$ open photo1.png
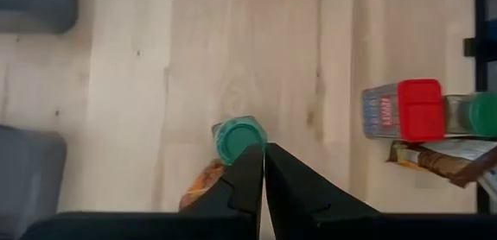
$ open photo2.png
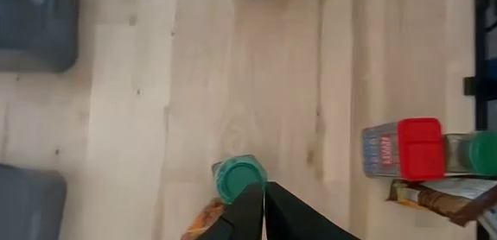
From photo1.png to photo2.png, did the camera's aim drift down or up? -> Up
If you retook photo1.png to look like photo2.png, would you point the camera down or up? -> Up
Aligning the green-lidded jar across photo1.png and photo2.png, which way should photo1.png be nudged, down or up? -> Down
